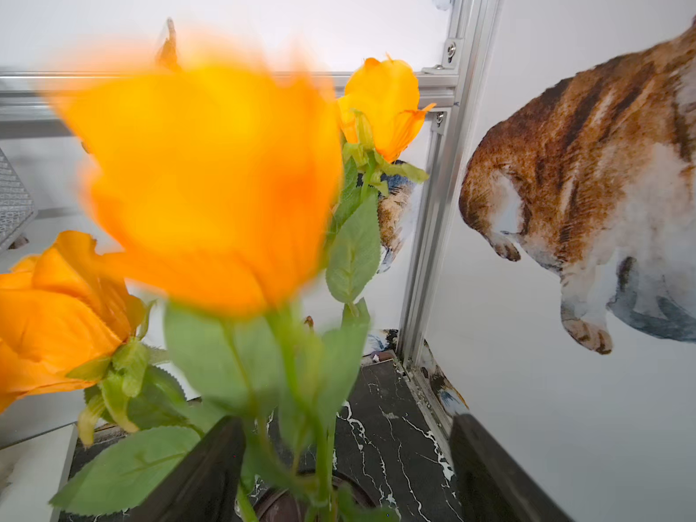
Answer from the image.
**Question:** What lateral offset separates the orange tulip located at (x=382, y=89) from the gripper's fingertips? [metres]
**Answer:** About 0.019 m to the right.

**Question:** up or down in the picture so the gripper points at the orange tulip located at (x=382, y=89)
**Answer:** Go up.

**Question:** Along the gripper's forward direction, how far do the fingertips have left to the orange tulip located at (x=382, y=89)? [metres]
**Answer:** About 0.140 m along the axis.

